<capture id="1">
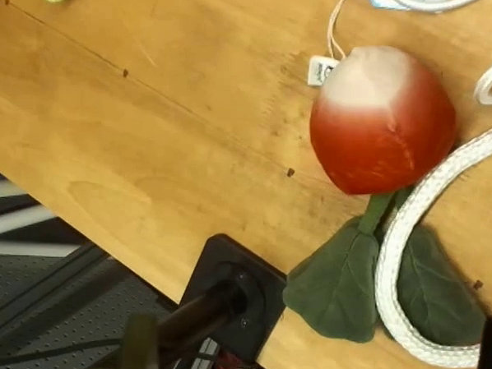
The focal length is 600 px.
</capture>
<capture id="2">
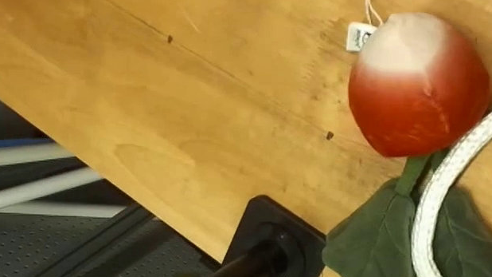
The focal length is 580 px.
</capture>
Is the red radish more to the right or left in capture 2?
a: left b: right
b
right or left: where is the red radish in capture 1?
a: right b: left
a
